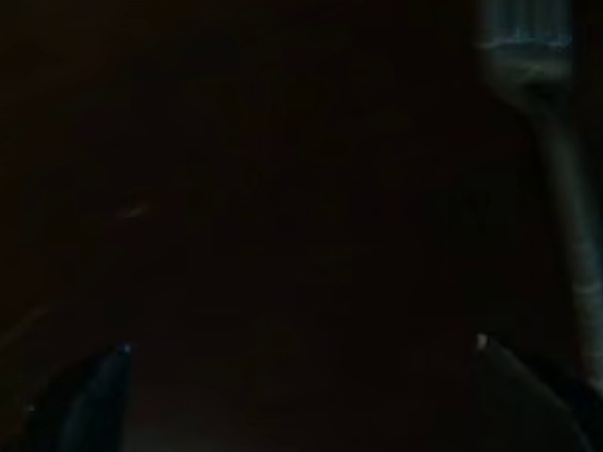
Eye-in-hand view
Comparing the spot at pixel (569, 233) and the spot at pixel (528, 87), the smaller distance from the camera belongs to the spot at pixel (569, 233).
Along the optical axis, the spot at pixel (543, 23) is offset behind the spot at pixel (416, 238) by 1.7 inches.
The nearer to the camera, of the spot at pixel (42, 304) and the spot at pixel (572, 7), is the spot at pixel (42, 304).
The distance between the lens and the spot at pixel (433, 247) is 6.1 inches.
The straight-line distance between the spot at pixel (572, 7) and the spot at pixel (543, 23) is 0.4 inches.
